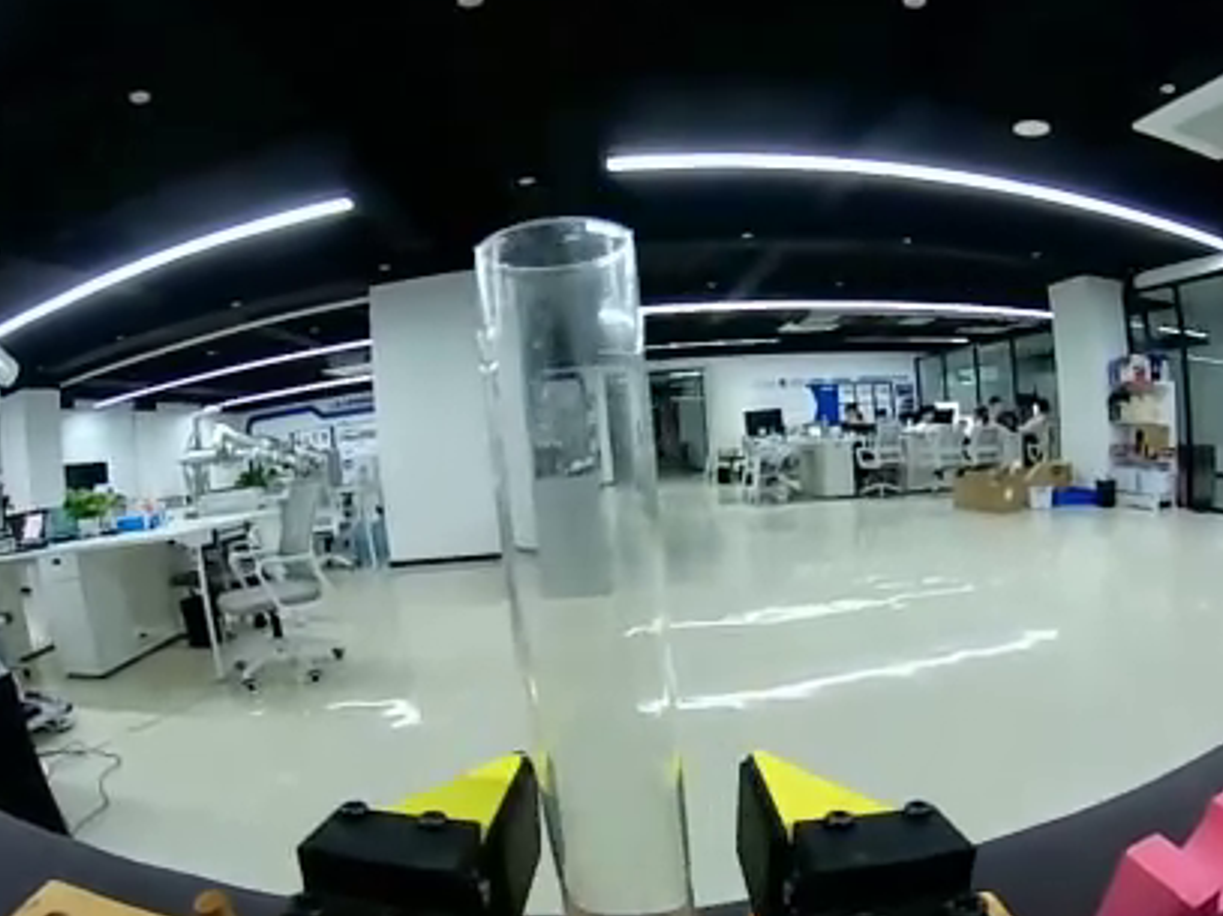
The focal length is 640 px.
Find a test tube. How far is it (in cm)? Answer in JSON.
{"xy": [569, 418], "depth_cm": 9.2}
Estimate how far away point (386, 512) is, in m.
4.740
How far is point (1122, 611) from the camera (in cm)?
256.4
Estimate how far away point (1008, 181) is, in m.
3.246
